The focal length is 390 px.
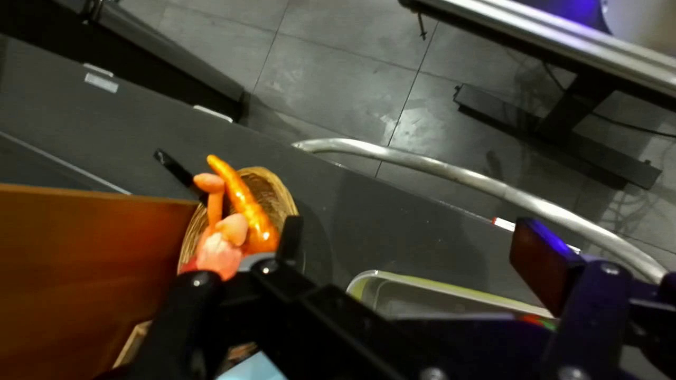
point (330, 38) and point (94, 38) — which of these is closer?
point (94, 38)

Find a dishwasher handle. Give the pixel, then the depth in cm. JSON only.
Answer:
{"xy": [438, 164], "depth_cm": 55.5}

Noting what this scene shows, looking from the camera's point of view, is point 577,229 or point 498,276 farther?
point 577,229

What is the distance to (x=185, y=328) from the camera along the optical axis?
89 millimetres

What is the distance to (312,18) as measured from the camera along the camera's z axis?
137.2 cm

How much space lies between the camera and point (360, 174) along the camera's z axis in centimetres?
48.7

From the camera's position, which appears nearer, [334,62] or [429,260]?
[429,260]

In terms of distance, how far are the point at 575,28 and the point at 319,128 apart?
0.936 meters

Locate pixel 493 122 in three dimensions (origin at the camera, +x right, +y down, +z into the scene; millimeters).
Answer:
(463, -205, 1164)

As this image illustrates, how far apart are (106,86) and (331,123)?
30.40 inches

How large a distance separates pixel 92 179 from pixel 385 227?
0.486 meters

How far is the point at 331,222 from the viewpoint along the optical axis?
1.614 feet

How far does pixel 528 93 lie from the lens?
1145mm

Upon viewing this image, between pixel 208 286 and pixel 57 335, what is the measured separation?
1.258 feet

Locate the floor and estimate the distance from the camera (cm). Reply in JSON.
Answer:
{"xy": [343, 84], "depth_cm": 131.7}

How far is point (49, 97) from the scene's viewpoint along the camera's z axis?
0.677 m

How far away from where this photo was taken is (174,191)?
1.888ft

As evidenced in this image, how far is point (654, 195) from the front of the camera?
3.469 feet

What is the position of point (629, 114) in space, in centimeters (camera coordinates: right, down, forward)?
(82.1, -21.7, 109.8)
